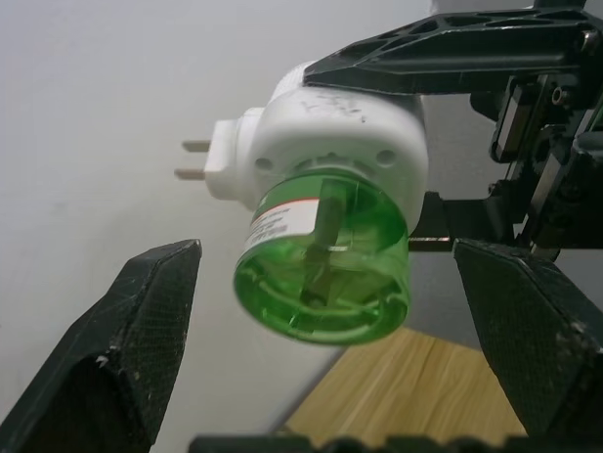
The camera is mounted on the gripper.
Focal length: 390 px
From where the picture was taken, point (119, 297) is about 6.9 centimeters away.
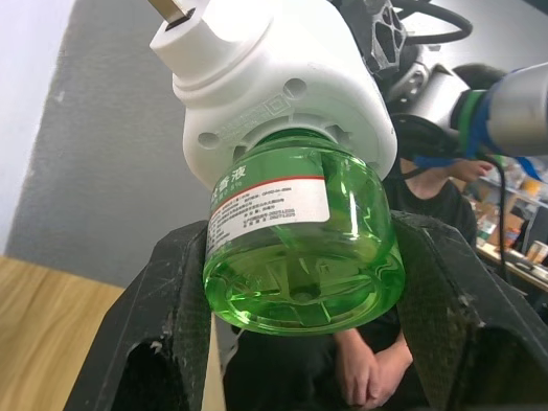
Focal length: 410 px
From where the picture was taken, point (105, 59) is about 60.5 centimeters away.
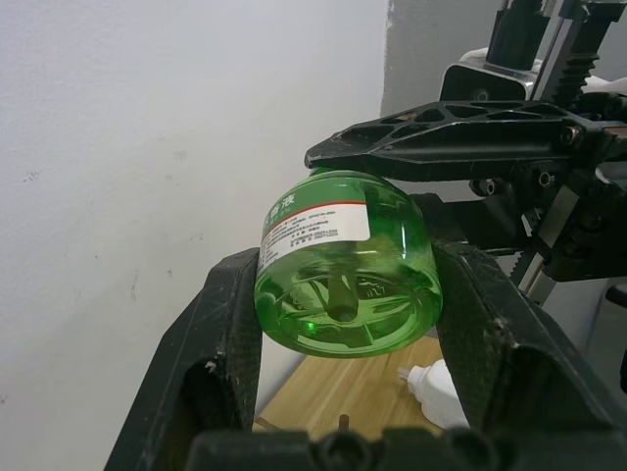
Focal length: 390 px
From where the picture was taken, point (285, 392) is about 40.8 centimeters away.
